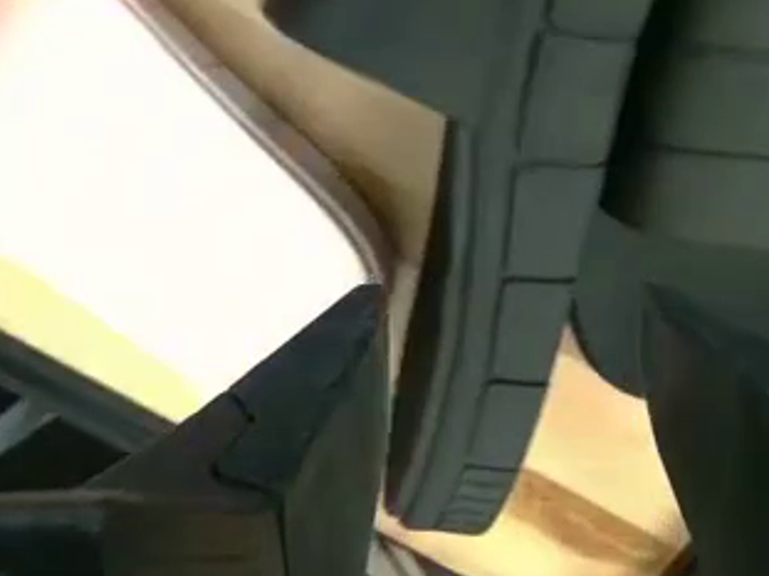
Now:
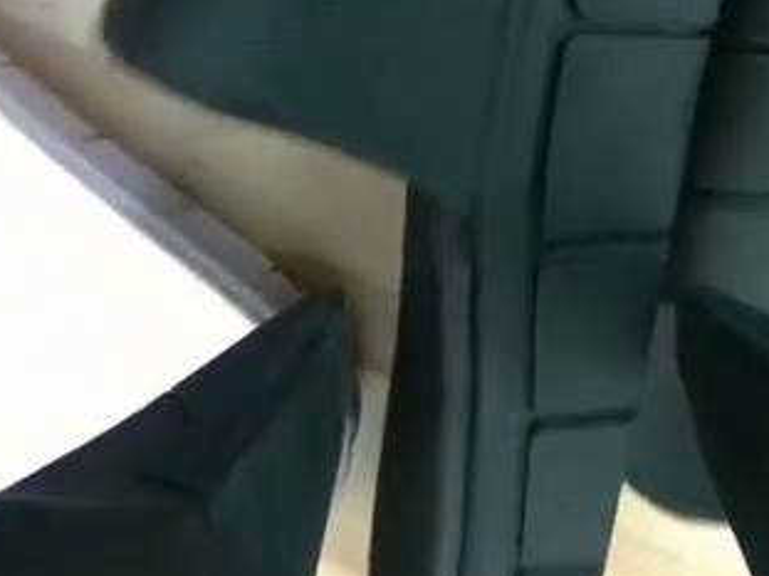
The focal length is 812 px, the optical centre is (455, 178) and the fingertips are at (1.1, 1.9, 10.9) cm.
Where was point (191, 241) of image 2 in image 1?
[280, 146]
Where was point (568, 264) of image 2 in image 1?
[535, 177]
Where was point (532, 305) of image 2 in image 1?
[511, 203]
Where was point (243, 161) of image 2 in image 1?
[319, 88]
